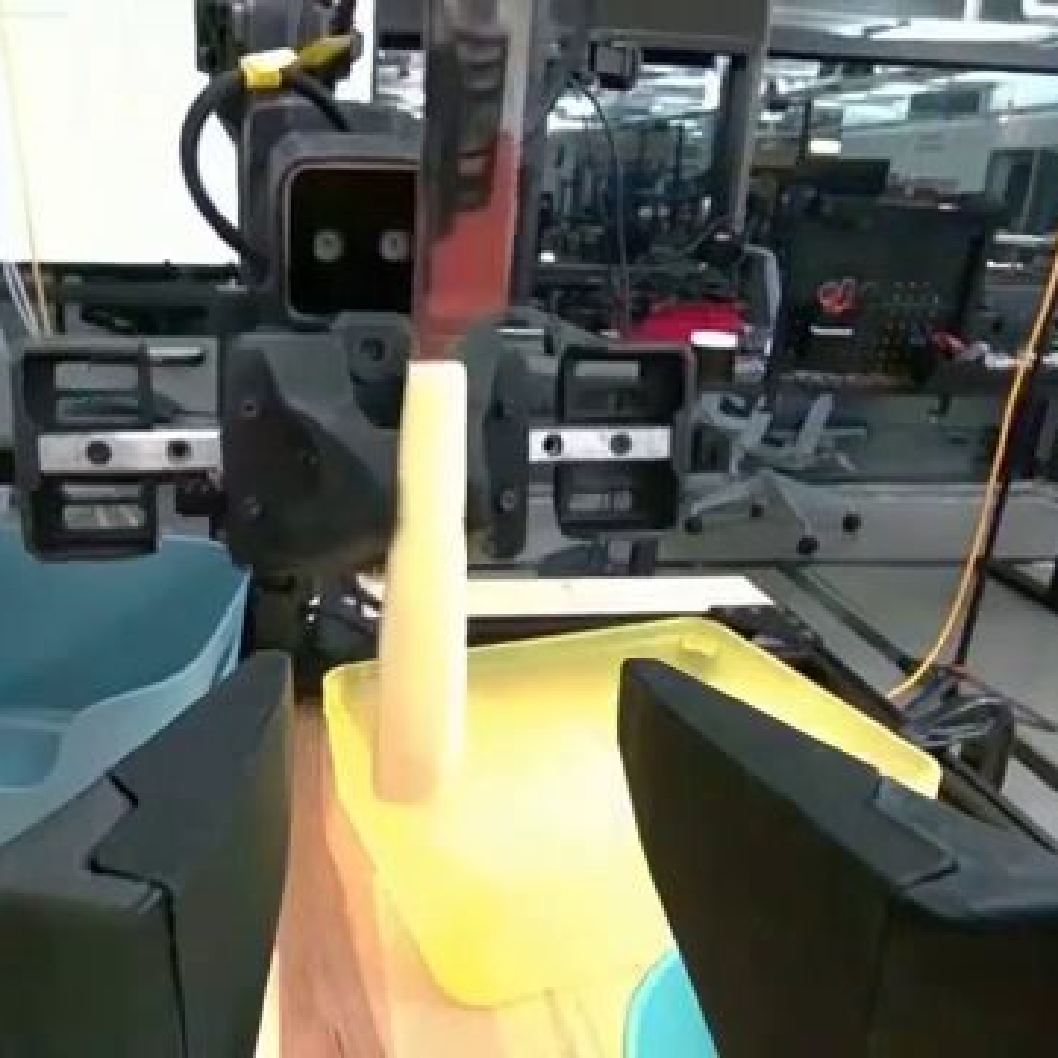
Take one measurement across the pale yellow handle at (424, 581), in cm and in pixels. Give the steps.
Physical size ≈ 1.5 cm
Edges: (386, 579), (465, 584)
Apparent size = √((465 - 386)² + (584 - 579)²) = 79 px
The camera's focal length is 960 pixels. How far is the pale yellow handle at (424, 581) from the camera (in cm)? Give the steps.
Depth = focal length · physical size / apparent size = 960 · 1.5 / 79 = 18.2 cm
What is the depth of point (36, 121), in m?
2.651
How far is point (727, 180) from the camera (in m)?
3.433
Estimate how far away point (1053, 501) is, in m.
3.506
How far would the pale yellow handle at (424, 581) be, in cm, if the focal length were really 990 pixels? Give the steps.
Depth = focal length · physical size / apparent size = 990 · 1.5 / 79 = 18.8 cm
